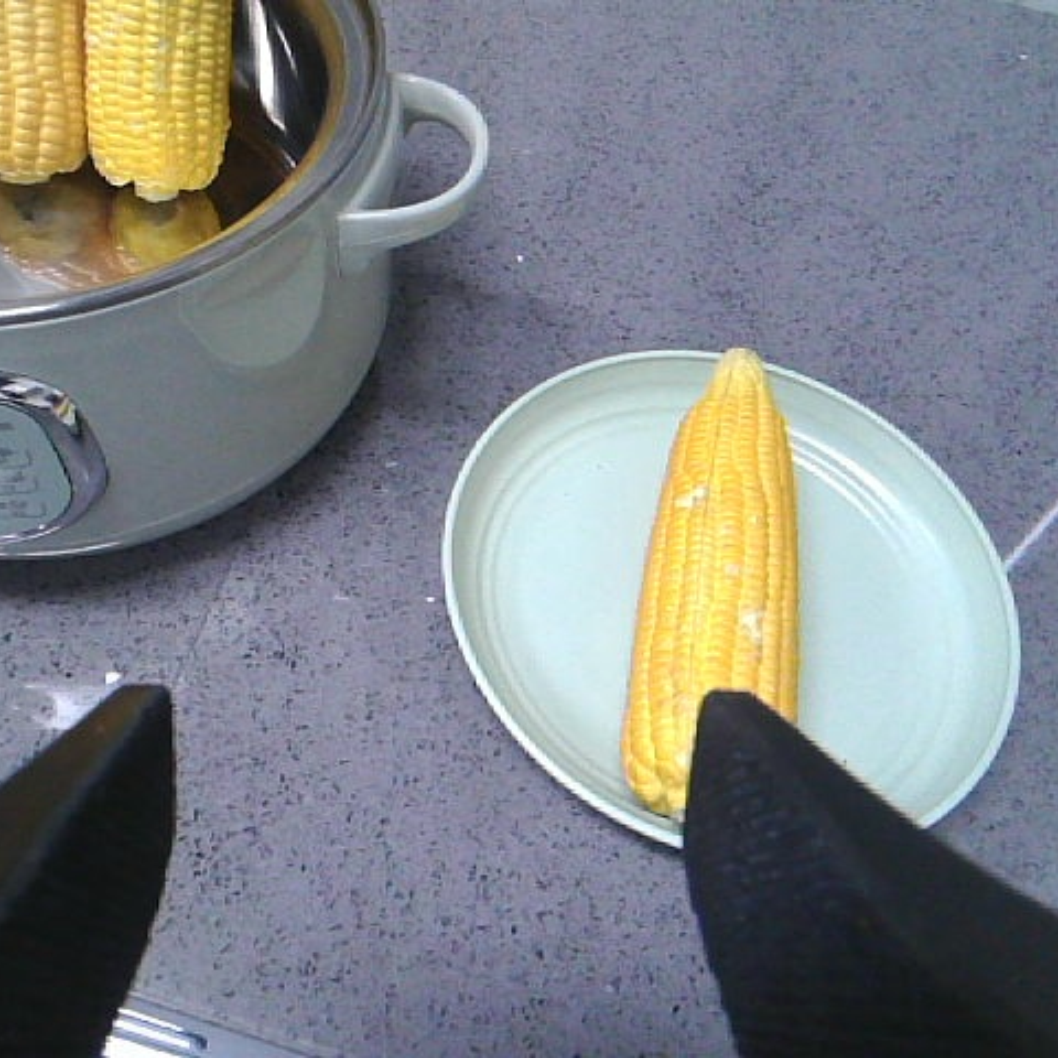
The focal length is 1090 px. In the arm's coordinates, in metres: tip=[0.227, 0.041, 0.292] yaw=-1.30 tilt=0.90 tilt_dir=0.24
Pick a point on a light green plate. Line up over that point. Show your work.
Light green plate: at (909, 688)
Going straight down, the gripper lands at: (385, 1009)
Error right in the picture ≈ 0.174 m
Error up in the picture ≈ 0.101 m
Picture right, in the arm's axes = (cos(yaw), sin(yaw)) = (cos(-1.30), sin(-1.30)) = (0.267, -0.964)
Picture up, in the arm's axes = (-sin(yaw), cos(yaw)) = (0.964, 0.267)
Move = error right · picture right + error up · picture up = 0.174 · (0.267, -0.964) + 0.101 · (0.964, 0.267) = (0.144, -0.141) m
Goal = tip + move = (0.227, 0.041) + (0.144, -0.141) = (0.371, -0.100) m
Length of the move = √(0.144² + (-0.141)²) = 0.202 m
Lined up to begin with (within 0.02 m)? 0.202 ≥ 0.02, so no
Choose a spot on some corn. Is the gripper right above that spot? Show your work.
Corn: at (717, 616)
Going straight down, the gripper lands at: (385, 1009)
Error right in the picture ≈ 0.099 m
Error up in the picture ≈ 0.109 m
Picture right, in the arm's axes = (cos(yaw), sin(yaw)) = (cos(-1.30), sin(-1.30)) = (0.267, -0.964)
Picture up, in the arm's axes = (-sin(yaw), cos(yaw)) = (0.964, 0.267)
Move = error right · picture right + error up · picture up = 0.099 · (0.267, -0.964) + 0.109 · (0.964, 0.267) = (0.132, -0.066) m
Goal = tip + move = (0.227, 0.041) + (0.132, -0.066) = (0.359, -0.025) m
Length of the move = √(0.132² + (-0.066)²) = 0.148 m
Lined up (within 0.02 m)? 0.148 ≥ 0.02, so no
